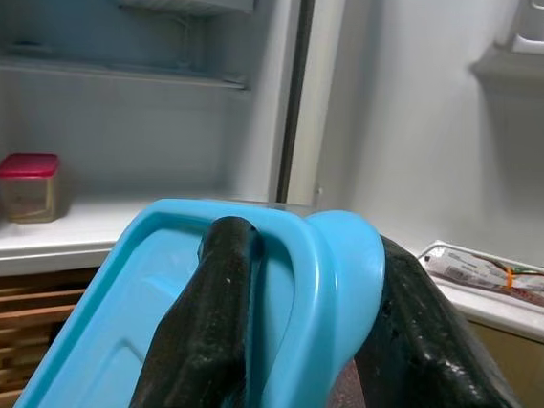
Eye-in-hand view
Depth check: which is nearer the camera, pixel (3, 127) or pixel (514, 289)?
pixel (514, 289)
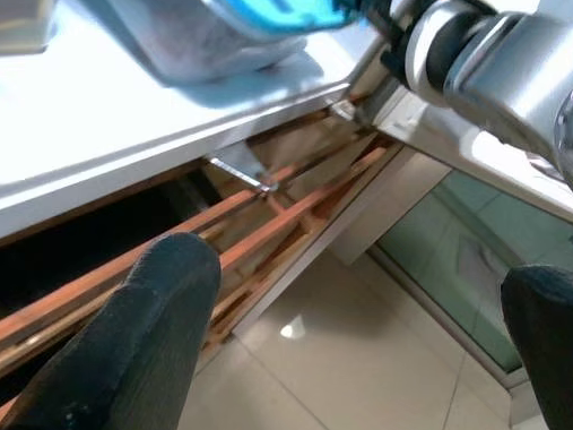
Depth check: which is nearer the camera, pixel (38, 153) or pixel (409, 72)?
pixel (38, 153)
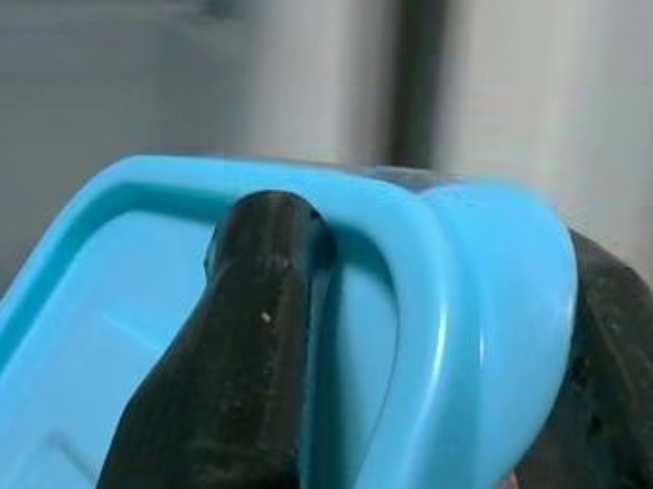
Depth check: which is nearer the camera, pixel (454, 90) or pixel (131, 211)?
pixel (131, 211)
